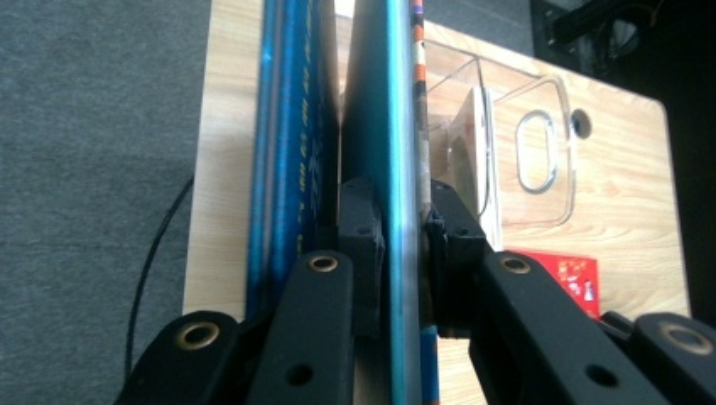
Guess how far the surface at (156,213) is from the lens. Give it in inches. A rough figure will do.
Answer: 35 in or so.
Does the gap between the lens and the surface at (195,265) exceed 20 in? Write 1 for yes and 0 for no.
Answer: 0
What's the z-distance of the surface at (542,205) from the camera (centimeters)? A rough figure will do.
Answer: The surface at (542,205) sits about 34 cm away.
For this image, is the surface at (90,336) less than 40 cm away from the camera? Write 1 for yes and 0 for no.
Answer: 0
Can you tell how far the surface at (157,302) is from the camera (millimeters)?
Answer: Its depth is about 854 mm.
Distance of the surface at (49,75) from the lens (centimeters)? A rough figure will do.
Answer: I'd say 83 cm.
